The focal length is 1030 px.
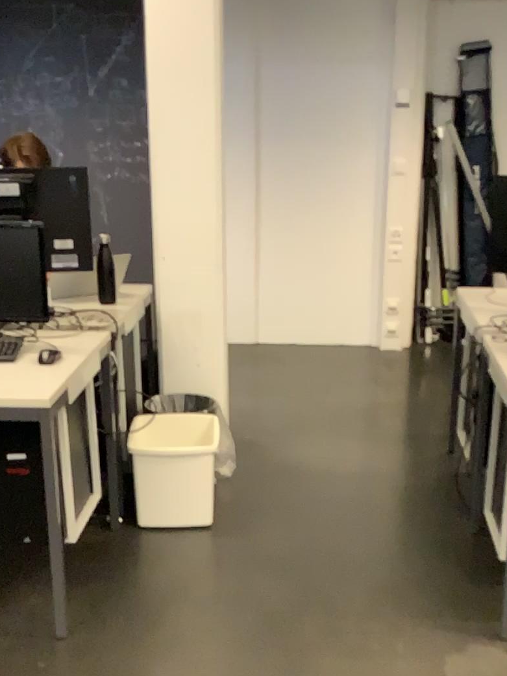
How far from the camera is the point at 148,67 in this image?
4.08m

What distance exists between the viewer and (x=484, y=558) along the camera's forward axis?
3403mm

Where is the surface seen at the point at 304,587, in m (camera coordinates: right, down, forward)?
(0.16, 0.80, 3.24)

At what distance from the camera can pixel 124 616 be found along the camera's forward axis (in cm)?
306

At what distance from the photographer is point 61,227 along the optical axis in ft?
12.3

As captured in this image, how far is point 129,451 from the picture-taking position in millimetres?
3598

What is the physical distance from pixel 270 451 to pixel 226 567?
1.16m

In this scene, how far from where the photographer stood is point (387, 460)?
4.34m

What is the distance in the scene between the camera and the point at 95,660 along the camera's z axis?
281cm

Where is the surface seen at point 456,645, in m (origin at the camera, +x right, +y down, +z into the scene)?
(0.58, 0.88, 2.87)

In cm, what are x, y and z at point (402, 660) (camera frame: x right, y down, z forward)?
(42, 90, 280)

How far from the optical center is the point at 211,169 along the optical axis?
13.8 ft

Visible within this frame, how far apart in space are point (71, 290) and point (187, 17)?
44.7 inches

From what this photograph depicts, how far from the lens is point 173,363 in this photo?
4.32m
